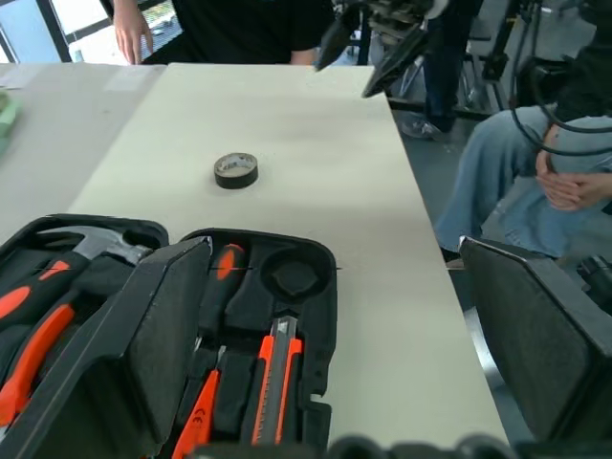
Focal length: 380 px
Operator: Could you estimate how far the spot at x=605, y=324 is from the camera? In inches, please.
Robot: 2.4 in
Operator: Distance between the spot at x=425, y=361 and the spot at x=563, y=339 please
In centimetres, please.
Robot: 23.0 cm
